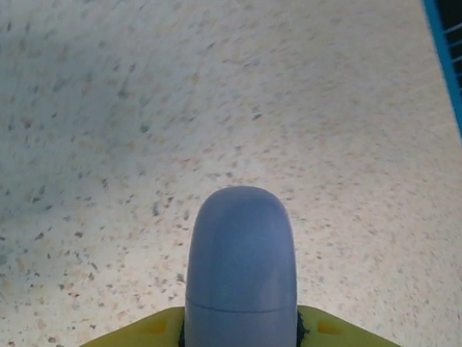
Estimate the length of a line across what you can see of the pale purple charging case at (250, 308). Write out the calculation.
Real span ≈ 2.1 cm
Opposite edges: (185, 308), (297, 308)
Apparent span = 297 - 185 = 112 px
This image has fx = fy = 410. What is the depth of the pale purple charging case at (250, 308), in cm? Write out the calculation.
Distance = focal length × real span / apparent span = 410 × 2.1 / 112 = 7.7 cm
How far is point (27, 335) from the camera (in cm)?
13.5
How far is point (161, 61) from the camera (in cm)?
19.3
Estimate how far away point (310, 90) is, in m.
0.270
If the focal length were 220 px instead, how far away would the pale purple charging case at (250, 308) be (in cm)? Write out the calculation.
Distance = focal length × real span / apparent span = 220 × 2.1 / 112 = 4.1 cm
